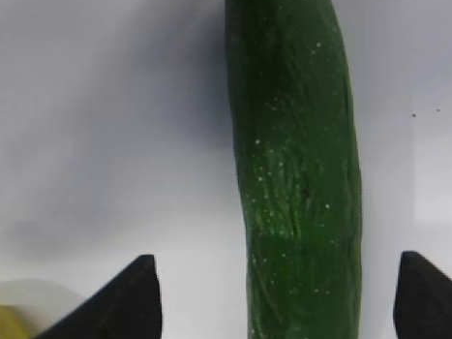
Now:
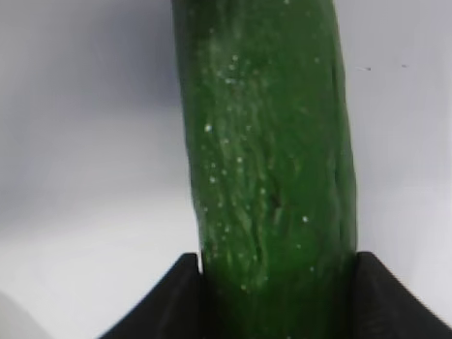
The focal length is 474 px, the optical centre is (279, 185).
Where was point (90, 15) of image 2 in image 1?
[155, 37]
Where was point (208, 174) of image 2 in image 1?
[257, 175]
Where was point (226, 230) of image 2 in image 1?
[271, 214]
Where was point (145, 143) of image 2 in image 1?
[196, 145]
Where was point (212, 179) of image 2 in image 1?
[260, 178]
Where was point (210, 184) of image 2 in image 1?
[258, 182]
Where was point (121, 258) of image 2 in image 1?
[173, 239]
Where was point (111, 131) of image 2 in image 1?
[169, 134]
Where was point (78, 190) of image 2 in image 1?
[140, 182]
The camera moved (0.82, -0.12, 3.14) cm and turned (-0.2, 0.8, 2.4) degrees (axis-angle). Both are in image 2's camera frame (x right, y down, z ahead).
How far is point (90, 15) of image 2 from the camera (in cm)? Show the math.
In image 1: (155, 37)
Lens distortion: small
Without the rotation = (155, 37) rotated by (0.2, -0.8, -2.4) degrees = (142, 40)
Disparity in x = 142 - 90 = 52 px
Pixels from centre = 142 - 279 = -137 px
Depth = (focal length * move right - pixels from centre * move ahead) / disparity = (474 * 0.82 - (-137) * 3.14) / 52 = (388.68 - (-430.18)) / 52 = 818.86 / 52 = 15.7 cm
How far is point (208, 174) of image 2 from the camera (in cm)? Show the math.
In image 1: (257, 175)
Lens distortion: small
Without the rotation = (257, 175) rotated by (0.2, -0.8, -2.4) degrees = (250, 174)
Disparity in x = 250 - 208 = 42 px
Pixels from centre = 250 - 279 = -29 px
Depth = (focal length * move right - pixels from centre * move ahead) / disparity = (474 * 0.82 - (-29) * 3.14) / 42 = (388.68 - (-91.06)) / 42 = 479.74 / 42 = 11.4 cm
